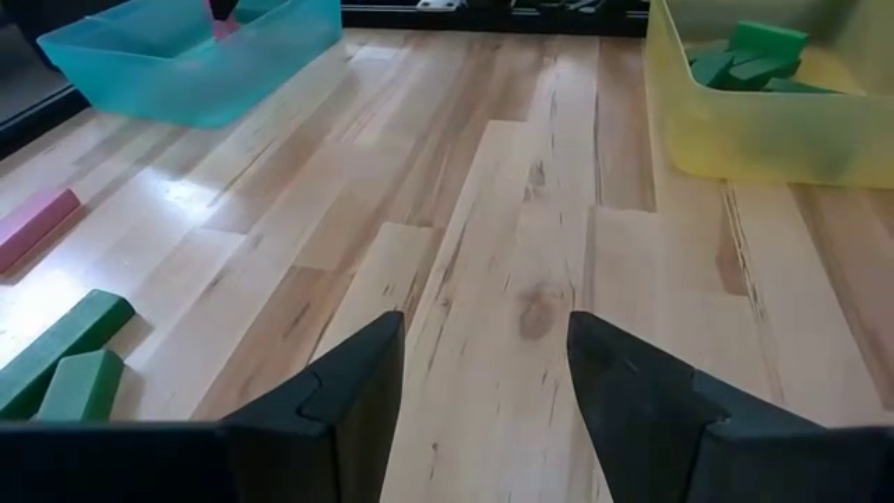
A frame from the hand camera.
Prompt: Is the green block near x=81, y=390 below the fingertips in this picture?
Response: yes

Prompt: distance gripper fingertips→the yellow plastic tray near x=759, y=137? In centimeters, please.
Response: around 28.6 centimeters

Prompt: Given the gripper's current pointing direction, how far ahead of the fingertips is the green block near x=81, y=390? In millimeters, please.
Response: around 79 millimeters

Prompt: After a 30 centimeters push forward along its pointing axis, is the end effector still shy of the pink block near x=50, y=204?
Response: no

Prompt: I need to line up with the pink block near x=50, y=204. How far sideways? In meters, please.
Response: left 0.296 meters

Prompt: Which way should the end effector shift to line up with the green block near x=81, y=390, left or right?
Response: left

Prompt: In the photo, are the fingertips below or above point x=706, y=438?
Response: above

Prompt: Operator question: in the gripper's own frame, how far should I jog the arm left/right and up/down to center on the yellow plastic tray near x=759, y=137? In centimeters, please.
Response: right 19.3 centimeters and up 2.7 centimeters

